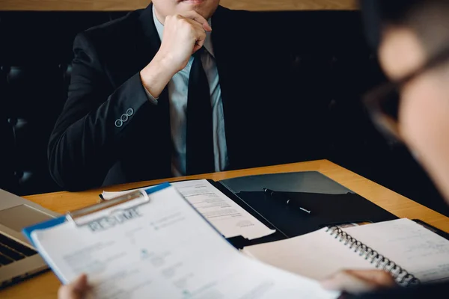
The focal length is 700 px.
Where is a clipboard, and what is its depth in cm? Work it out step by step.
Pixel: (114, 202)
Opposite edges: (26, 227), (269, 236)
Size in the image = sqrt((269 - 26)^2 + (236 - 227)^2) = 243 px
True size ≈ 34.5 cm
Distance = focal length * true size / size in the image = 700 * 34.5 / 243 = 99.4 cm
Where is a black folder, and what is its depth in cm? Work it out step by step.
Pixel: (304, 193)
Opposite edges: (209, 180), (396, 218)
Size in the image = sqrt((396 - 209)^2 + (218 - 180)^2) = 191 px
True size ≈ 35.0 cm
Distance = focal length * true size / size in the image = 700 * 35.0 / 191 = 128.3 cm
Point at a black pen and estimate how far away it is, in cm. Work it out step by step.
Pixel: (285, 199)
Opposite edges: (263, 189), (310, 212)
Size in the image = sqrt((310 - 263)^2 + (212 - 189)^2) = 52 px
True size ≈ 9.9 cm
Distance = focal length * true size / size in the image = 700 * 9.9 / 52 = 133.3 cm
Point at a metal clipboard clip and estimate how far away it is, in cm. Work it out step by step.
Pixel: (105, 205)
Opposite edges: (66, 220), (147, 193)
Size in the image = sqrt((147 - 66)^2 + (220 - 193)^2) = 85 px
True size ≈ 12.0 cm
Distance = focal length * true size / size in the image = 700 * 12.0 / 85 = 98.8 cm
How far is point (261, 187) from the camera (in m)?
1.36
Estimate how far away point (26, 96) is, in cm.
175.1
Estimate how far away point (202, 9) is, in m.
1.56
